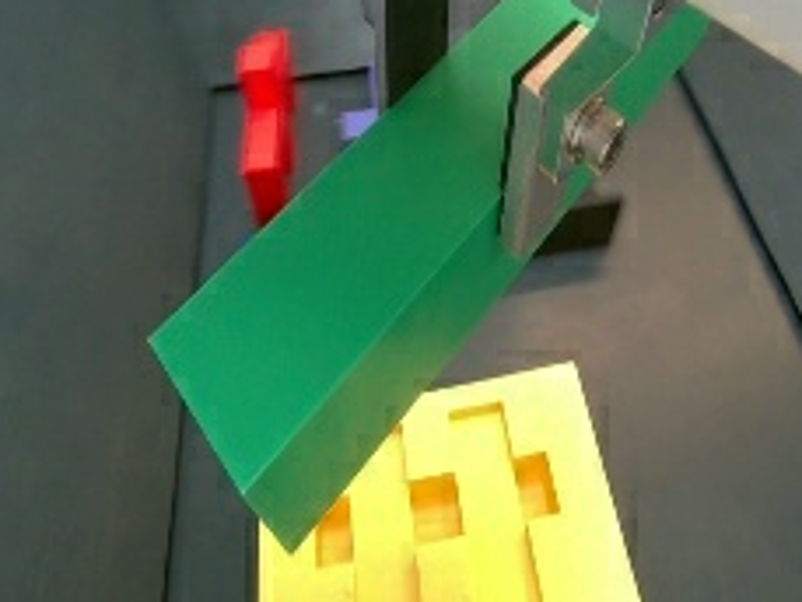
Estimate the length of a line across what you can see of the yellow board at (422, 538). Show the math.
Actual size ≈ 22.9 cm
Opposite edges: (260, 538), (621, 538)
Apparent size = 621 - 260 = 361 px
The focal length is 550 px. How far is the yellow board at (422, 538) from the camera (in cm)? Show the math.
Distance = focal length × actual size / apparent size = 550 × 22.9 / 361 = 34.9 cm
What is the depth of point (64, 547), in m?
0.338
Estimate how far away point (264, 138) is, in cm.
49.8
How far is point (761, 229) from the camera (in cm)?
52.7
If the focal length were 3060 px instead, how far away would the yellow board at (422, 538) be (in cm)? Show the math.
Distance = focal length × actual size / apparent size = 3060 × 22.9 / 361 = 194.1 cm
